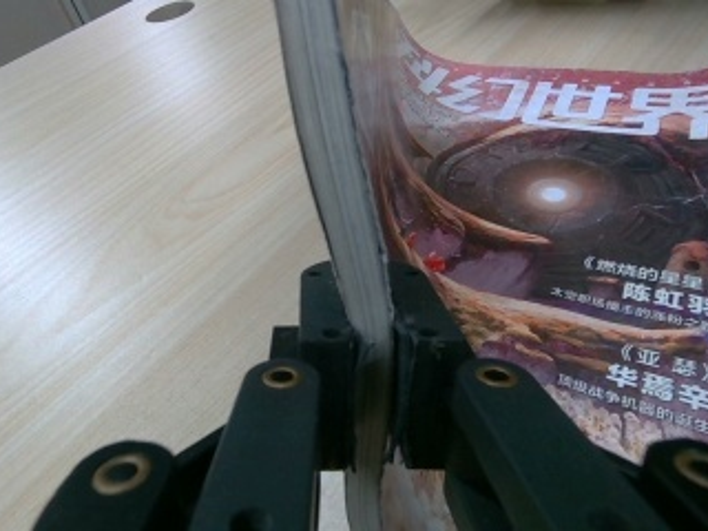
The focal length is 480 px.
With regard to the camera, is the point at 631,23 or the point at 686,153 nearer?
the point at 686,153

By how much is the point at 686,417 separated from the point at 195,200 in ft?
0.71

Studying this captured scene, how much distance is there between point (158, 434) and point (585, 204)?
7.19 inches

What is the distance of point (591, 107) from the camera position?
24.1cm

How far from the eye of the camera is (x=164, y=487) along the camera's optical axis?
0.05 m

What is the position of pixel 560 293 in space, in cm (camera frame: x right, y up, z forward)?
(7.1, -1.0, 17.1)

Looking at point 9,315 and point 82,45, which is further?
point 82,45

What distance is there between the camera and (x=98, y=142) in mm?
301

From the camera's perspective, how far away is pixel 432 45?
0.32 metres

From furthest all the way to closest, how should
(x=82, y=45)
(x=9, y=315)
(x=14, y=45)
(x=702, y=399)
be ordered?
(x=14, y=45) > (x=82, y=45) > (x=9, y=315) > (x=702, y=399)

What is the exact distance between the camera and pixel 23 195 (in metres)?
0.27

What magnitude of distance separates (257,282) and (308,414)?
0.470 ft

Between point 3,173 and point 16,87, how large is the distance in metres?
0.14

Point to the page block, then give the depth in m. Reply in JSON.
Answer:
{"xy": [339, 167], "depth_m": 0.073}

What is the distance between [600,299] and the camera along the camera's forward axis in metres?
0.17

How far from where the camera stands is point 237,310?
0.19 metres

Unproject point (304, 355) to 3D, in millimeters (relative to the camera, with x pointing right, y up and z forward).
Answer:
(-8, -14, 77)

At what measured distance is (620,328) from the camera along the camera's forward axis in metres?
0.15
